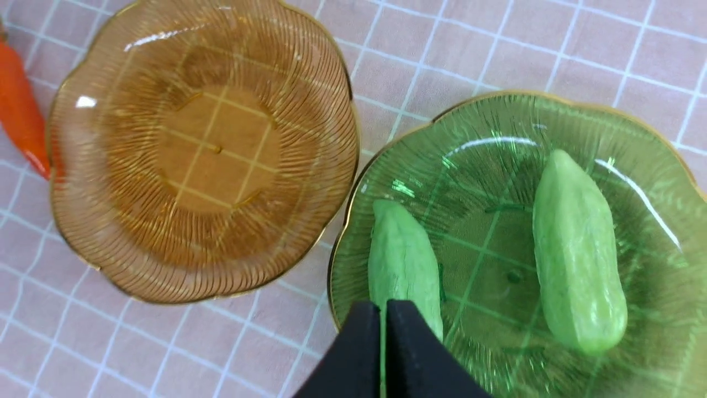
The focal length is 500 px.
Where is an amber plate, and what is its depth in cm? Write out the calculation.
Position in the image: (202, 130)
Endpoints: (49, 151), (358, 151)
Size in the image = 358 - 49 = 309 px
True size: about 24.0 cm
Distance = focal length * true size / size in the image = 500 * 24.0 / 309 = 38.8 cm
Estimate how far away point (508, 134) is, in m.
0.34
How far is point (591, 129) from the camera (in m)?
0.33
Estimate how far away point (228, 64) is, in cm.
41.3
